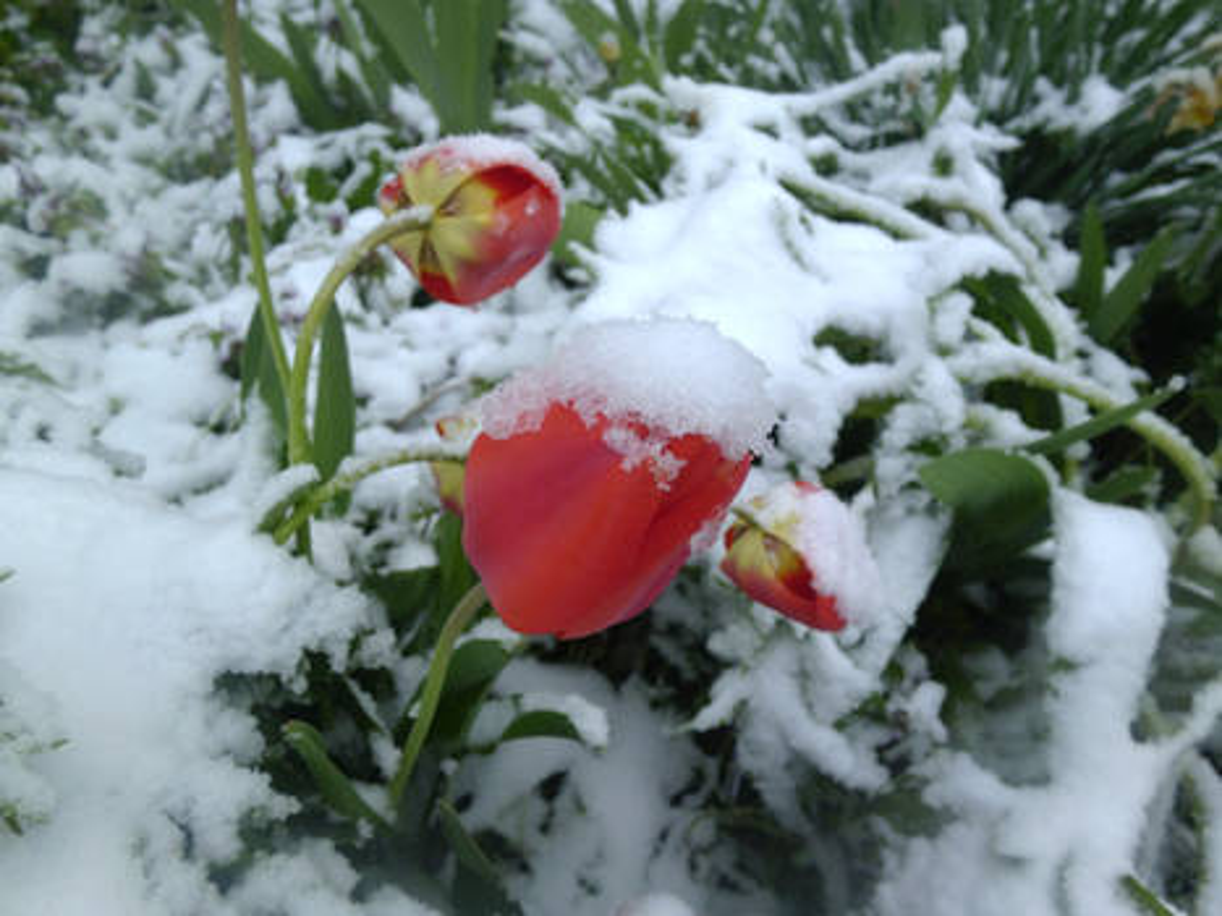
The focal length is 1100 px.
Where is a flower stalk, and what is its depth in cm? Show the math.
Position in the image: (320, 312)
Opposite edges: (289, 461), (414, 208)
Size in pixels = √((414 - 289)² + (461 - 208)²) = 282 px
Actual size ≈ 7.6 cm
Depth = focal length × actual size / size in pixels = 1100 × 7.6 / 282 = 29.6 cm
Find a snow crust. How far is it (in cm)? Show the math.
Position in the image: (645, 388)
Opposite edges: (488, 396), (765, 391)
Size in pixels = √((765 - 488)² + (396 - 391)²) = 277 px
Actual size ≈ 5.6 cm
Depth = focal length × actual size / size in pixels = 1100 × 5.6 / 277 = 22.2 cm
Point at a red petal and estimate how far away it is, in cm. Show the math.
Position in the image: (558, 527)
Opposite edges: (545, 417), (579, 634)
Size in pixels = √((579 - 545)² + (634 - 417)²) = 220 px
Actual size ≈ 4.6 cm
Depth = focal length × actual size / size in pixels = 1100 × 4.6 / 220 = 23.0 cm
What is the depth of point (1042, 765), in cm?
35.8
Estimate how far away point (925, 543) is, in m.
0.396
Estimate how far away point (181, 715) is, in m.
0.296
